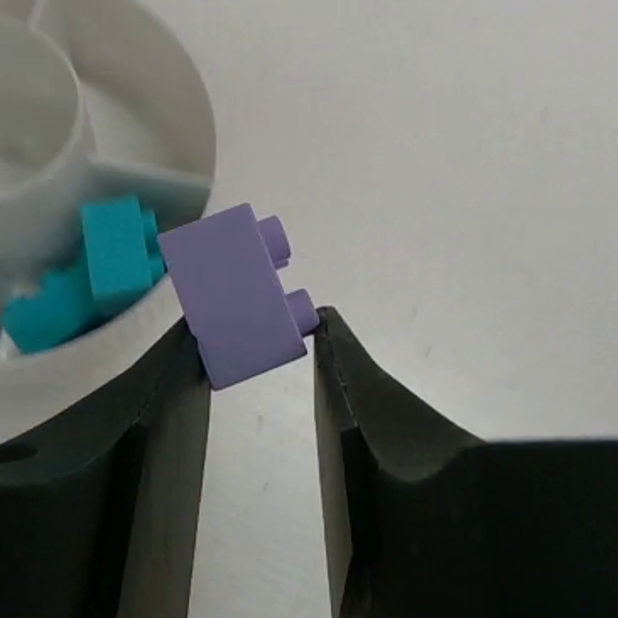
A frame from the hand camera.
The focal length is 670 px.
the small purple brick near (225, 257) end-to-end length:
0.031 meters.
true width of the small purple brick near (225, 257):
0.019 meters.
